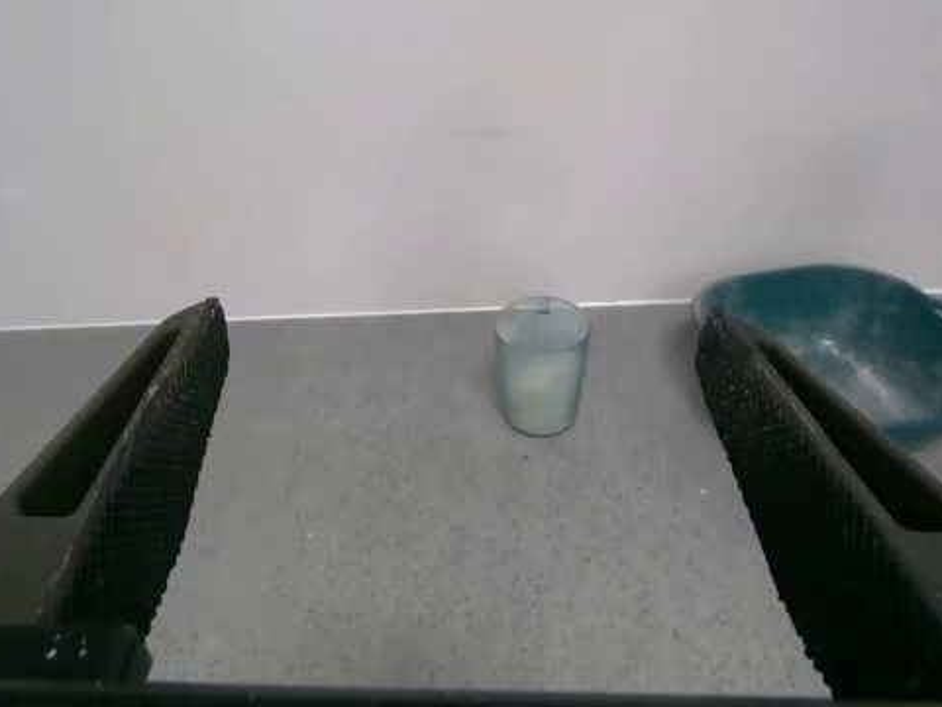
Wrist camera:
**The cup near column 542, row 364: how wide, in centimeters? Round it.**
7 cm

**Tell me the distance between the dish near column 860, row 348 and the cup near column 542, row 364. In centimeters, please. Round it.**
33 cm

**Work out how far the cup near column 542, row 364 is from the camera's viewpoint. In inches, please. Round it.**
21 in

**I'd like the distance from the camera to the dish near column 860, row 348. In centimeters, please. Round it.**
61 cm

